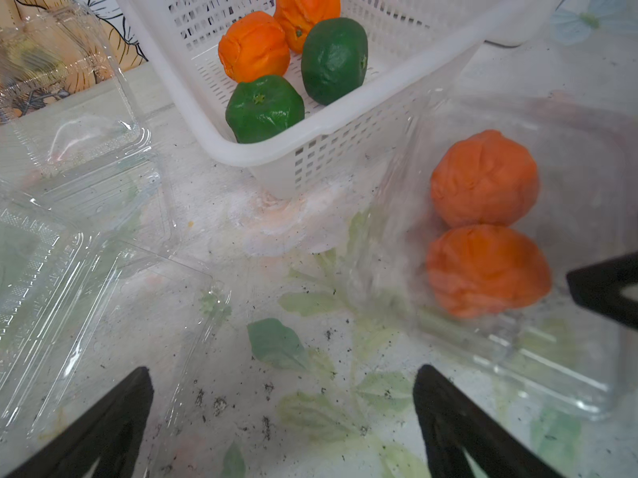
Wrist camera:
What planar move lines the claw up with the oranges located at <483, 177>, no forward motion? No need to be exact. Reply in plain English.
13 centimetres right and 4 centimetres up should do it.
Tell me whether the jaws would still fall short of the oranges located at <483, 177> once pushed 20 centimetres along their axis.
no
